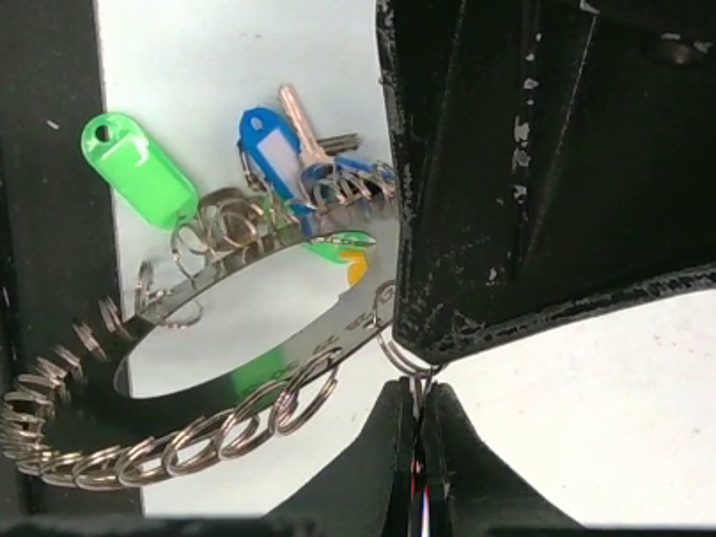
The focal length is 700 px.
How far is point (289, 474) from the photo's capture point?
1.025 ft

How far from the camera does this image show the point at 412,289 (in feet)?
0.434

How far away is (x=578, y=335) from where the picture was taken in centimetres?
36.6

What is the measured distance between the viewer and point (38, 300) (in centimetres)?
27.0

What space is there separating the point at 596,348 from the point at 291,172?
19.7 cm

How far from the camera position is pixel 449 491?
0.273 ft

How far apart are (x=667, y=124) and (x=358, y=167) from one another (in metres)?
0.215

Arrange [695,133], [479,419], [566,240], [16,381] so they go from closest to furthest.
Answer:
[695,133] → [566,240] → [16,381] → [479,419]

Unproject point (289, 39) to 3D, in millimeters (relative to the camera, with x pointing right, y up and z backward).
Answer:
(-27, 91, -288)

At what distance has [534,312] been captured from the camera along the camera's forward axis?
0.112 metres

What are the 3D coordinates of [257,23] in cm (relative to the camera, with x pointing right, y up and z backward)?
(-3.9, 9.6, -28.3)

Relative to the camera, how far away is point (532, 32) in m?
0.090

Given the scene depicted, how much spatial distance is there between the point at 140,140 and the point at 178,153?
0.015 meters

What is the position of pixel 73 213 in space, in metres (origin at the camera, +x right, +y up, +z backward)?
(-0.105, 0.020, -0.271)

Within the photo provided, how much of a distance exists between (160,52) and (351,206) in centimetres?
9.1

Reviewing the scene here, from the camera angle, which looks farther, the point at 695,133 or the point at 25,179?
the point at 25,179

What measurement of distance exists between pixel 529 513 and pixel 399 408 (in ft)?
0.153

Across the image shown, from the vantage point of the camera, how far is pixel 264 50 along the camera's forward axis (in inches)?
11.23

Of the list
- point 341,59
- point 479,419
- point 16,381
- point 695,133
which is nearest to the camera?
point 695,133

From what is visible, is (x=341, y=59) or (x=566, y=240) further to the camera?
(x=341, y=59)

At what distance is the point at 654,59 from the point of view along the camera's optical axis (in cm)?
8.3

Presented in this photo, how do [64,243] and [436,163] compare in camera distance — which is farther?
[64,243]

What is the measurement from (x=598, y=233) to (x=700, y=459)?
39.0 cm
